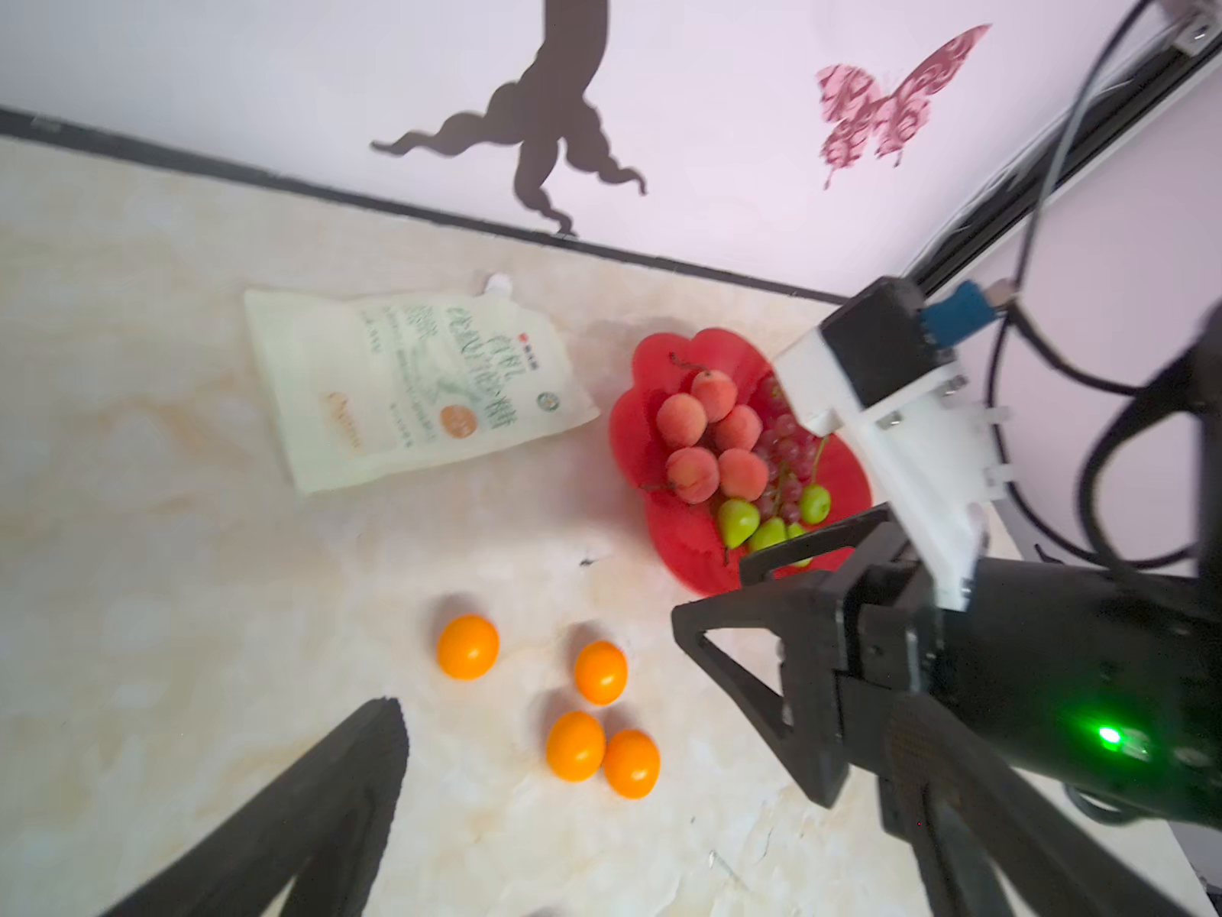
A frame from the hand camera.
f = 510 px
Q: For the red fruit bowl at (x=664, y=364) to end up at the white printed pouch, does it shift right or left?
Options: left | right
A: left
Q: Is the 0.07 m finger gap too small to fit the white printed pouch?
Options: No | Yes
A: Yes
